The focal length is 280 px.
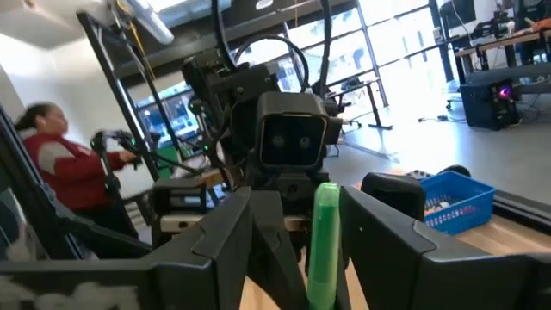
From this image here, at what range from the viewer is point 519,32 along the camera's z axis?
8.998 ft

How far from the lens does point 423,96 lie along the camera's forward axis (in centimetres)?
444.4

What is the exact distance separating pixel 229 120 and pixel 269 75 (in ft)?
0.18

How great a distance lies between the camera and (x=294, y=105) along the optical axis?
0.19m

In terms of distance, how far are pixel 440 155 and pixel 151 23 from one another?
11.995ft

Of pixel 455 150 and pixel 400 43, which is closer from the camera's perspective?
pixel 455 150

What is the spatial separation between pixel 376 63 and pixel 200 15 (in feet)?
9.13

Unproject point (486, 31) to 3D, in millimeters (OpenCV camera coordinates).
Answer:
(2415, -1375, 3142)

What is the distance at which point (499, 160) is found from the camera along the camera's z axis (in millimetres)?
2273

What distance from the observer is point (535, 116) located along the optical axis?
2788 mm

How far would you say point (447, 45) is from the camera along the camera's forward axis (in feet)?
12.29

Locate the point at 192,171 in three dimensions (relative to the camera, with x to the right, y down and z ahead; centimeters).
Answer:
(-49.3, 11.4, 170.7)

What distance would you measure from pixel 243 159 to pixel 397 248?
0.24 metres

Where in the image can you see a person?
[65, 172]

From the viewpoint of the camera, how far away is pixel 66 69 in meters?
3.51

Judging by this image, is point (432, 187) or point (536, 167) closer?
point (432, 187)

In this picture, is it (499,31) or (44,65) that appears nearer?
(499,31)

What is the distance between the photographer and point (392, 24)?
431.0 centimetres
